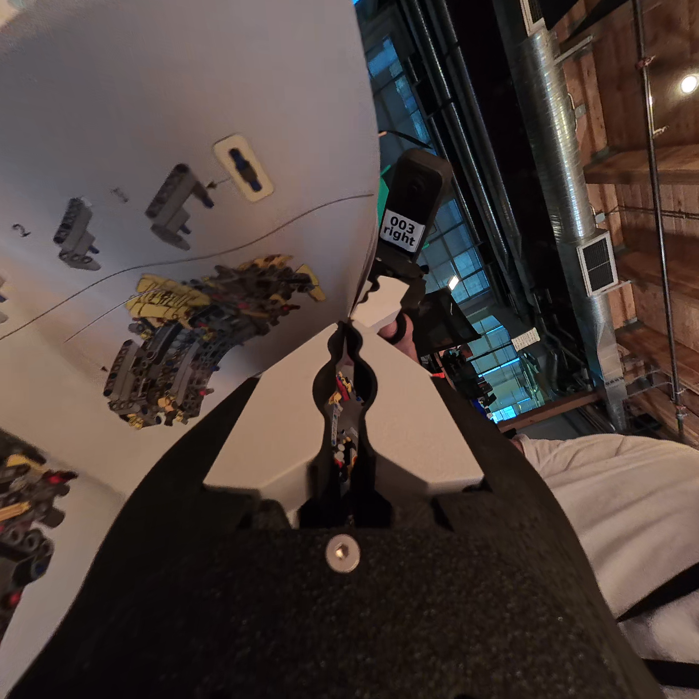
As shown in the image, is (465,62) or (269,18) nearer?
(269,18)

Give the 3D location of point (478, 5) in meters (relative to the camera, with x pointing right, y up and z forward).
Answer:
(1.582, 4.227, 3.605)

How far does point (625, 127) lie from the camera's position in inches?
120.92

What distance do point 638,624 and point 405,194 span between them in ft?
1.644

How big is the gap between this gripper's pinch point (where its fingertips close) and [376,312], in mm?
44

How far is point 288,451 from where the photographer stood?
72 millimetres

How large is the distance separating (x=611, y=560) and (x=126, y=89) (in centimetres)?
57.4

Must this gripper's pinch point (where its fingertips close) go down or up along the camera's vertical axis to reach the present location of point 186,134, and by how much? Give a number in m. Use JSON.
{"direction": "up", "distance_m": 0.062}

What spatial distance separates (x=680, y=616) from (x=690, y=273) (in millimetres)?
4463

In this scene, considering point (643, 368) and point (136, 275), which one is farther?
point (643, 368)

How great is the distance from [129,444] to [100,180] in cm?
12.7

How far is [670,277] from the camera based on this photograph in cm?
326.9

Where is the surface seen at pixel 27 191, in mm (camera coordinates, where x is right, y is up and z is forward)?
(-140, 69, 127)

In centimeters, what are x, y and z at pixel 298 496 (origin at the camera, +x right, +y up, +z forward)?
(-1.2, -3.5, 6.9)

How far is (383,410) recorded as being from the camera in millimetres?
83

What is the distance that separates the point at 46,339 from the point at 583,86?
4.878 m

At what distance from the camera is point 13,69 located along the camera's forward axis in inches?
3.77

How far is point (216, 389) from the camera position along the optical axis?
22.8cm

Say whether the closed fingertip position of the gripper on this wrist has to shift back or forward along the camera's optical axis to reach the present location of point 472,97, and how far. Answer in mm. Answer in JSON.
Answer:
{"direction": "forward", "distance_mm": 4323}

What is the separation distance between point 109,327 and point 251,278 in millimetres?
105

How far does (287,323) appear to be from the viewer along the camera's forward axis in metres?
0.164

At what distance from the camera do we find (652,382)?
13.664 ft

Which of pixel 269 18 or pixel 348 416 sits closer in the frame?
pixel 269 18

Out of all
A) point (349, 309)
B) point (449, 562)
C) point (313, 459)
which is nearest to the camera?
point (449, 562)

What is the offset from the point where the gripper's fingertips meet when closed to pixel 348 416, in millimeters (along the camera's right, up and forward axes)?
(-2, -110, 268)

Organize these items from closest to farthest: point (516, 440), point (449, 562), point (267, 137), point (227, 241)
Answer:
1. point (449, 562)
2. point (267, 137)
3. point (227, 241)
4. point (516, 440)

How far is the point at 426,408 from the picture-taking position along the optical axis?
0.276 feet
